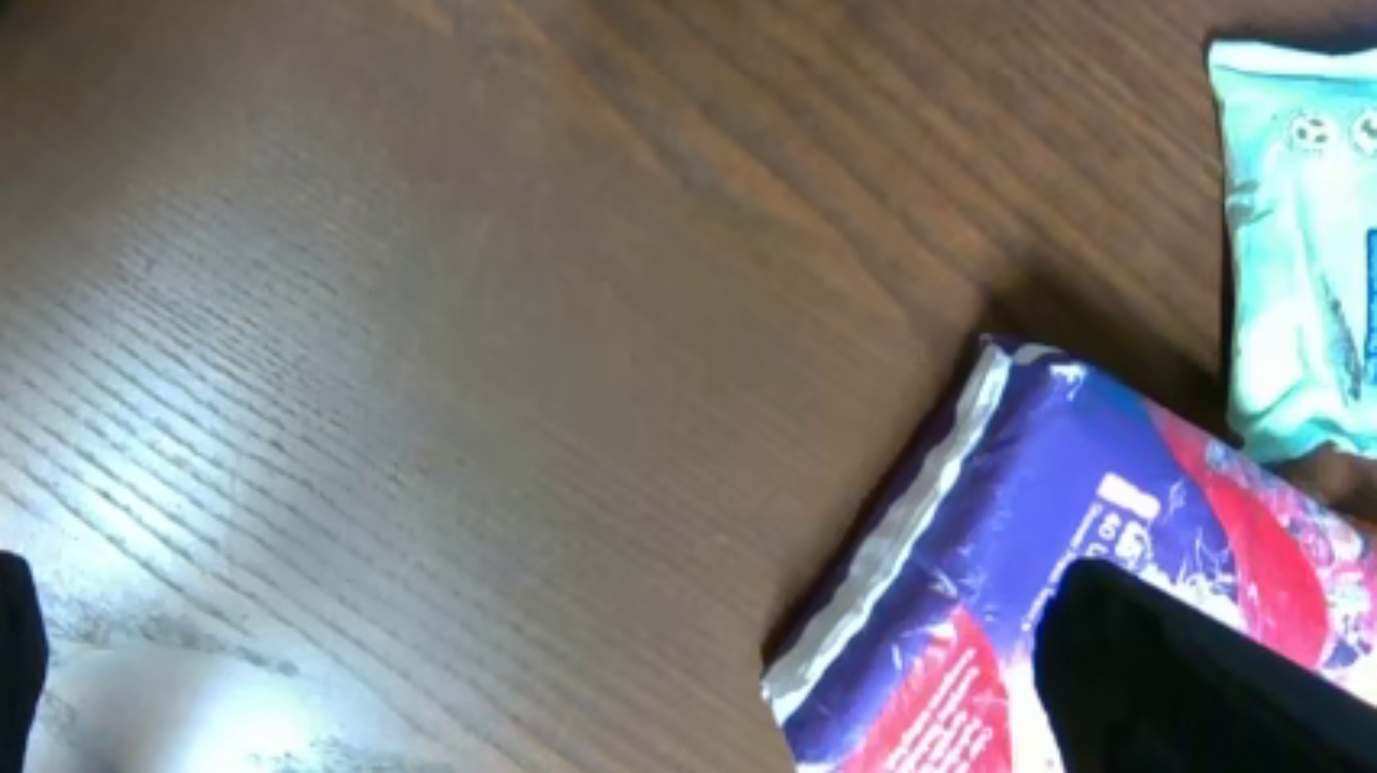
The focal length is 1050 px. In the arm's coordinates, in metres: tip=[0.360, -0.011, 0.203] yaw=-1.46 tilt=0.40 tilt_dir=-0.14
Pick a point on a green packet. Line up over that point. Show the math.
Green packet: pixel (1372, 130)
Going straight down, the gripper lands at: (455, 310)
Error right in the picture ≈ 0.255 m
Error up in the picture ≈ 0.055 m
Picture right, in the arm's axes = (cos(yaw), sin(yaw)) = (cos(-1.46), sin(-1.46)) = (0.111, -0.994)
Picture up, in the arm's axes = (-sin(yaw), cos(yaw)) = (0.994, 0.111)
Move = error right × picture right + error up × picture up = 0.255 × (0.111, -0.994) + 0.055 × (0.994, 0.111) = (0.083, -0.247) m
Goal = tip + move = (0.360, -0.011) + (0.083, -0.247) = (0.443, -0.258) m
Distance to move = √(0.083² + (-0.247)²) = 0.261 m
Lined up before the move (within 0.02 m)? 0.261 ≥ 0.02, so no
